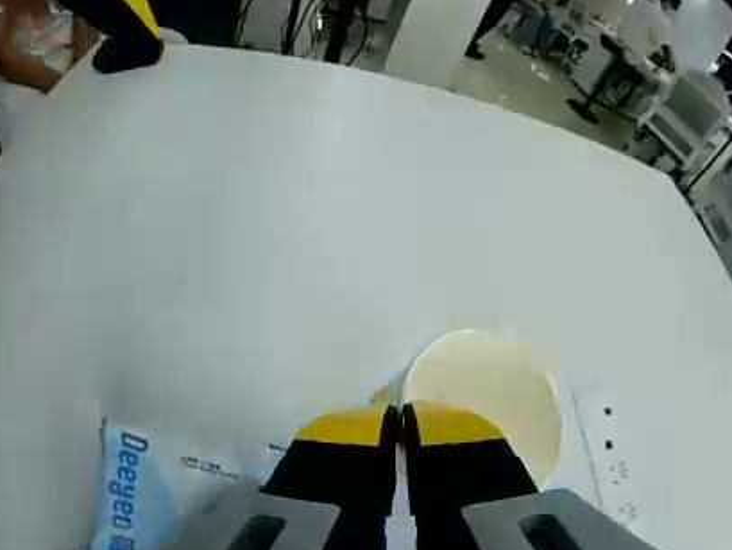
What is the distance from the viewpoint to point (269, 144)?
1.192 feet

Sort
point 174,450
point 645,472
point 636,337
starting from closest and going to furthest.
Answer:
point 174,450, point 645,472, point 636,337

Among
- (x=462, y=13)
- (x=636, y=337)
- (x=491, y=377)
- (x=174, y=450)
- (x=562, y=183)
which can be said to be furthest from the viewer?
(x=462, y=13)

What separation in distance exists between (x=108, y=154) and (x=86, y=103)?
0.11m

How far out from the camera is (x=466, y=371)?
0.502 ft

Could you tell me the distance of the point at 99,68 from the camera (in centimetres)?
35.1

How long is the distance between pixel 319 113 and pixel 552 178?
344 mm

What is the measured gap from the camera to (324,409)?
241mm

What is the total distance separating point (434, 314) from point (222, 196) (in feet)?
0.68

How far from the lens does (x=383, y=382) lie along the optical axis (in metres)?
0.26

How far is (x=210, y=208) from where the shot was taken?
0.30 metres

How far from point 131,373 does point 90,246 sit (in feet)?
0.37

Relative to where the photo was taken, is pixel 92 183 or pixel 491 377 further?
pixel 92 183

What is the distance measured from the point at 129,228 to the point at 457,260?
0.956ft

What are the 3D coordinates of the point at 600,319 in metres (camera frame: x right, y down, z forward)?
(0.259, 0.056, 0.364)

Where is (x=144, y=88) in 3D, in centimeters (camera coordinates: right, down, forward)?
(-27.0, -21.3, 35.6)

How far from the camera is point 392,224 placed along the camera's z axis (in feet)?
1.15

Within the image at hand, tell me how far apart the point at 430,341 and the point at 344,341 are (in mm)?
69

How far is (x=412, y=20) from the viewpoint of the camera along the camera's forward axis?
62.78 inches

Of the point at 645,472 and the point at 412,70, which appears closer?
the point at 645,472

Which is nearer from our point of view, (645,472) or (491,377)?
(491,377)

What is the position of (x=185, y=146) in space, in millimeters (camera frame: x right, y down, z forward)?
(-180, -122, 328)

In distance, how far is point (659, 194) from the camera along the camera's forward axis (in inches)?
25.62
